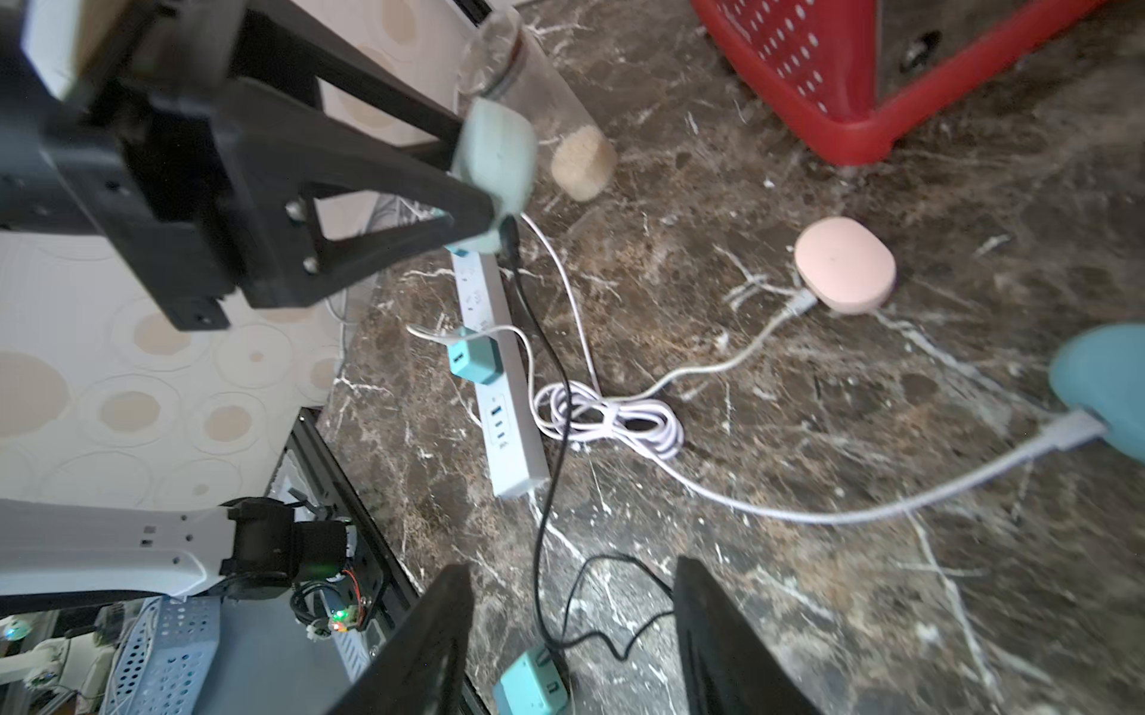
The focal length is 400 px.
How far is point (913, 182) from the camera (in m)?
0.254
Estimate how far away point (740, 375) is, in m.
0.287
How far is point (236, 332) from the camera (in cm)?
62.4
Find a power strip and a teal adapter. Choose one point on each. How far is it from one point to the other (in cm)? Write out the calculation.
Power strip: pixel (519, 468), depth ~ 34.5 cm
Teal adapter: pixel (474, 356), depth ~ 36.2 cm
Offset in the image plane ~ 9.9 cm
Depth offset = 36.2 - 34.5 = 1.7 cm
Total distance = sqrt(offset in the image plane**2 + depth offset**2) = sqrt(9.9**2 + 1.7**2) = 10.0 cm
